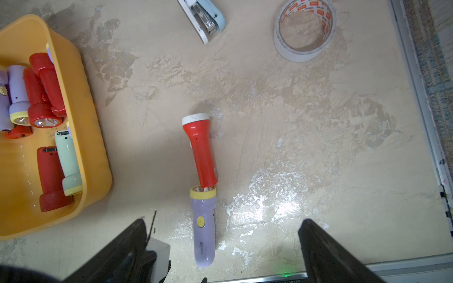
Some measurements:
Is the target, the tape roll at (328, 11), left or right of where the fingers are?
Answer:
right
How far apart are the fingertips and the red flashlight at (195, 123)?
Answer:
about 18.6 centimeters
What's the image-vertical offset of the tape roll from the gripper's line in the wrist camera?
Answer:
up 14.5 centimeters
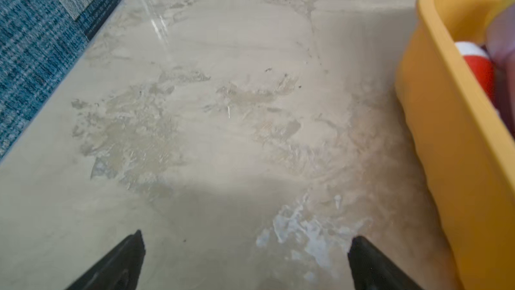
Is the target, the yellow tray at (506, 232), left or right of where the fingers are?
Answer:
right
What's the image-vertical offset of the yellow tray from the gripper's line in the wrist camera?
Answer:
up 2.0 centimeters
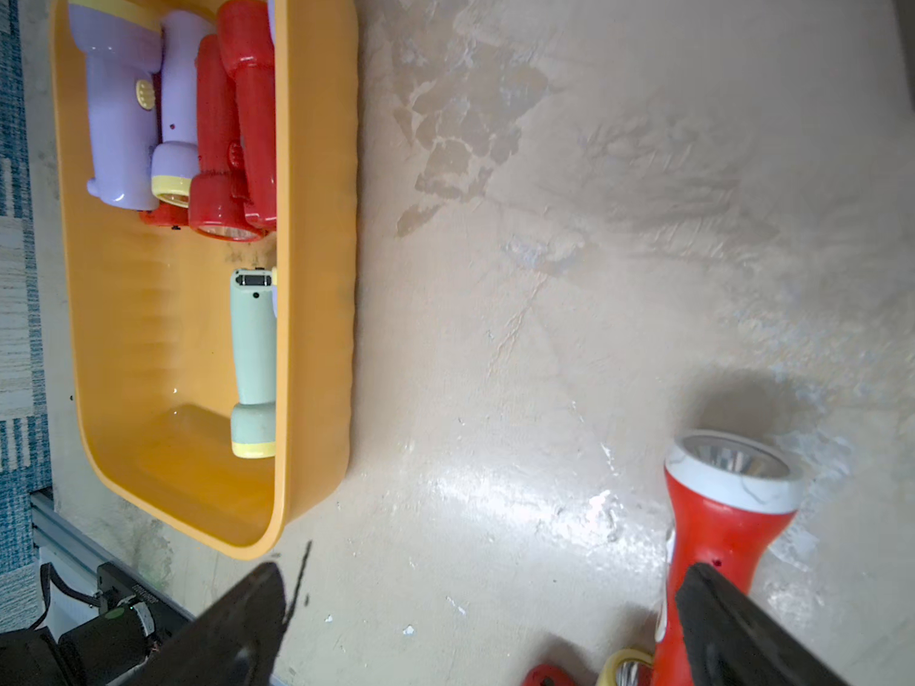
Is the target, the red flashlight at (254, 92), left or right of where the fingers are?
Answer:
left
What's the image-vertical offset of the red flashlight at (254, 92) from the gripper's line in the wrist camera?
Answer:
up 11.3 centimeters
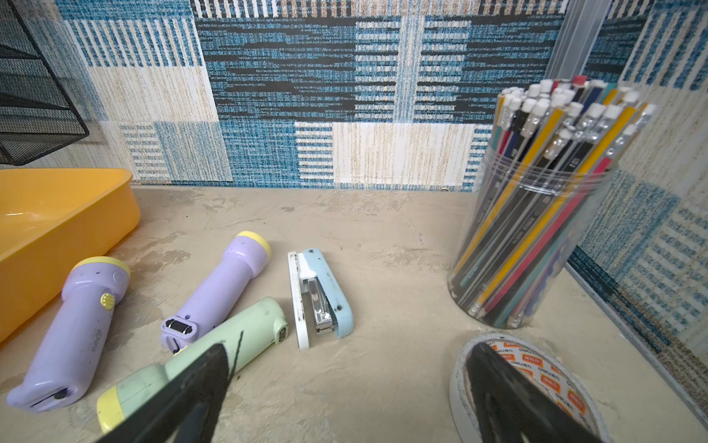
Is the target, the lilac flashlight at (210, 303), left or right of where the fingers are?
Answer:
left
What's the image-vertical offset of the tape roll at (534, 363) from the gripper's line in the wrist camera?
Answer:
down 9.8 centimeters
